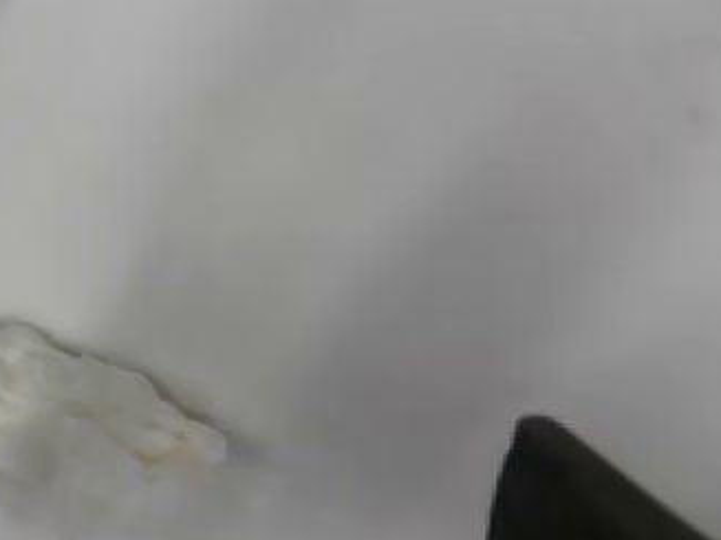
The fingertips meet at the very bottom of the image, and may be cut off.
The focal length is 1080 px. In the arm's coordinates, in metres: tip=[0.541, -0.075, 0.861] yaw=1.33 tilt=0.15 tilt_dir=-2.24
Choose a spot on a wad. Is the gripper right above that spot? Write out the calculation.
Wad: pixel (71, 422)
Going straight down, the gripper lands at: (271, 258)
Gap right in the image: about -0.039 m
Gap up in the image: about -0.036 m
Image right, in the arm's axes = (cos(yaw), sin(yaw)) = (cos(1.33), sin(1.33)) = (0.238, 0.971)
Image up, in the arm's axes = (-sin(yaw), cos(yaw)) = (-0.971, 0.238)
Move = gap right * image right + gap up * image up = -0.039 * (0.238, 0.971) + (-0.036) * (-0.971, 0.238) = (0.026, -0.046) m
Goal = tip + move = (0.541, -0.075) + (0.026, -0.046) = (0.567, -0.121) m
Length of the move = sqrt(0.026^2 + (-0.046)^2) = 0.053 m
Lined up (within 0.02 m)? 0.053 >= 0.02, so no
